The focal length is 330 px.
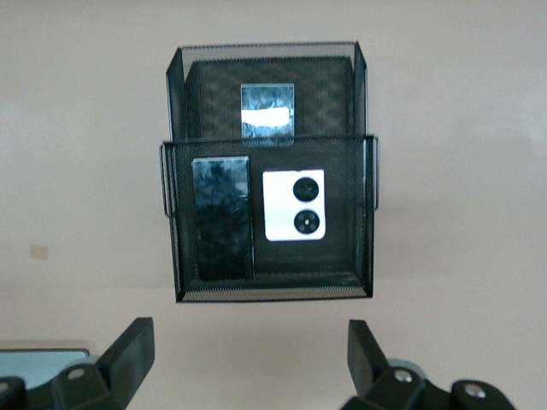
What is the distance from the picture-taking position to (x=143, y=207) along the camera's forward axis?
550 mm

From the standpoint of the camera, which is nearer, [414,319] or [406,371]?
[406,371]

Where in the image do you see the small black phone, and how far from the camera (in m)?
(267, 112), 0.462 m

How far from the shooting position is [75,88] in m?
0.53

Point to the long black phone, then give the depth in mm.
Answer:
[222, 218], 423 mm

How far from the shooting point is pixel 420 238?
1.825 ft

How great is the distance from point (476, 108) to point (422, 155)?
112mm

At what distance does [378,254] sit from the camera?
22.05 inches

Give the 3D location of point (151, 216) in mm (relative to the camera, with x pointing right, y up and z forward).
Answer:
(-207, -17, 552)

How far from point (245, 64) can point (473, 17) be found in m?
0.36

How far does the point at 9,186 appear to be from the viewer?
545 mm

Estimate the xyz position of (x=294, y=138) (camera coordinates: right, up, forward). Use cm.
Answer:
(2.2, 8.0, 39.2)

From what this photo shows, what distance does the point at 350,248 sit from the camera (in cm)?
54.9

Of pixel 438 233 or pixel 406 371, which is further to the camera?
pixel 438 233

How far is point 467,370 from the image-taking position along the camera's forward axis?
58.6 cm

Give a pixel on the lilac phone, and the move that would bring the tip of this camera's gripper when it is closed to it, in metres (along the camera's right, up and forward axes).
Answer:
(293, 205), offset (0.033, 0.061, 0.249)

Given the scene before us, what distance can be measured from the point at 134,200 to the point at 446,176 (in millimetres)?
518

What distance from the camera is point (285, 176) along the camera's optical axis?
0.41 meters

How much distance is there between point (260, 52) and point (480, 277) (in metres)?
0.53

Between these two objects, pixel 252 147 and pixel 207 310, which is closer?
pixel 252 147
